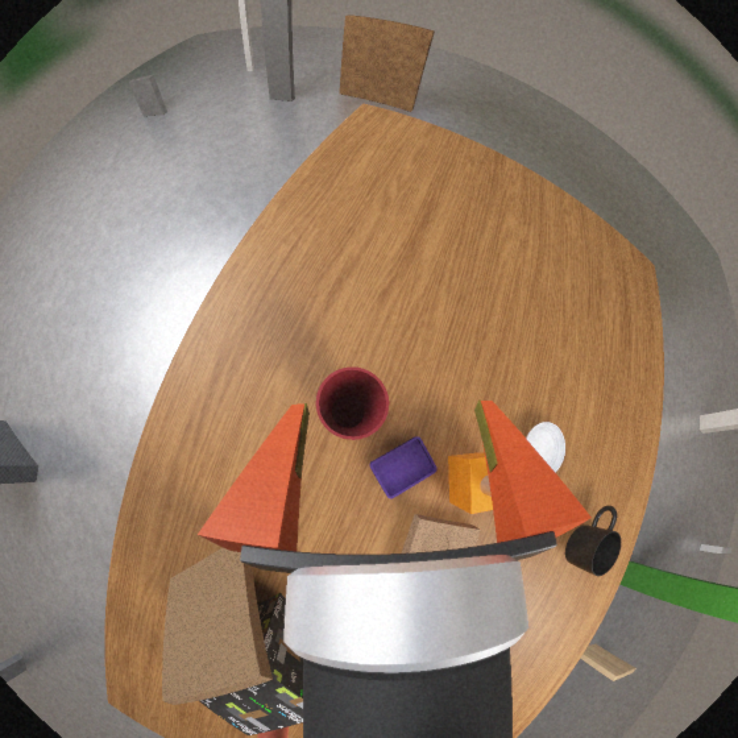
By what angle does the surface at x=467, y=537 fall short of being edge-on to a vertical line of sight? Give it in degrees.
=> 90
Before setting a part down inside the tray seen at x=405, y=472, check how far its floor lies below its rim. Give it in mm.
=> 8
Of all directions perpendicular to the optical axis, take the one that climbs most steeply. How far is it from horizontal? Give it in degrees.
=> 14
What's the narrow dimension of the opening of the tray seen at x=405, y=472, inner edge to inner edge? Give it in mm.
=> 48
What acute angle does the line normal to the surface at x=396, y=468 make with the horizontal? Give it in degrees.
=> 90
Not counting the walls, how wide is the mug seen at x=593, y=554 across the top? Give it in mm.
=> 76
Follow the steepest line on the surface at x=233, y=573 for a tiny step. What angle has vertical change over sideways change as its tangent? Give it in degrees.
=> 62
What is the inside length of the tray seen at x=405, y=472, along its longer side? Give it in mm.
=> 68
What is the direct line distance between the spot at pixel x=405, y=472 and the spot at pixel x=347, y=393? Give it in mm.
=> 127
